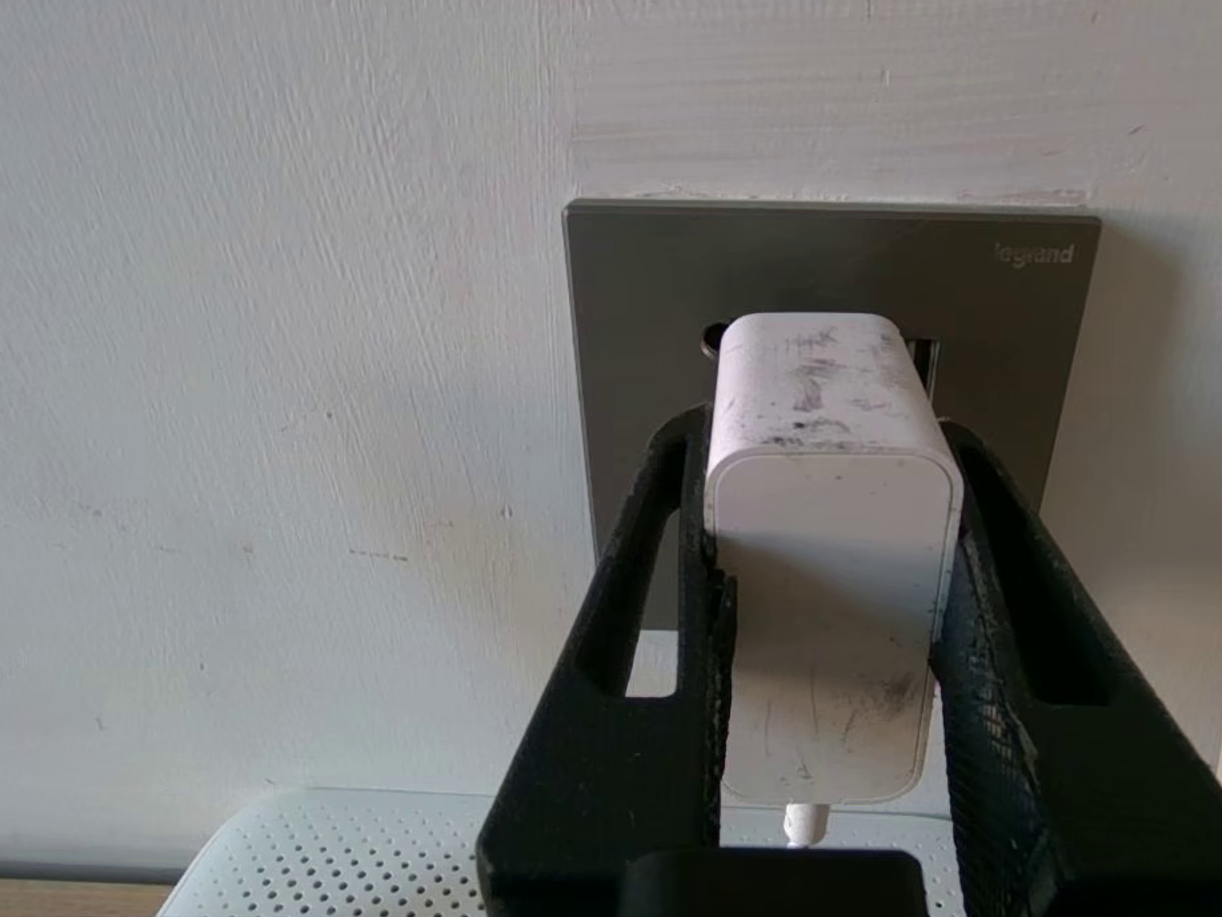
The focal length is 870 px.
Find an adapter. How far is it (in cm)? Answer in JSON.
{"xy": [829, 519], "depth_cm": 10.1}
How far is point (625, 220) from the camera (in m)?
0.146
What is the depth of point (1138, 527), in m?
0.175
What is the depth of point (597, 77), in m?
0.143
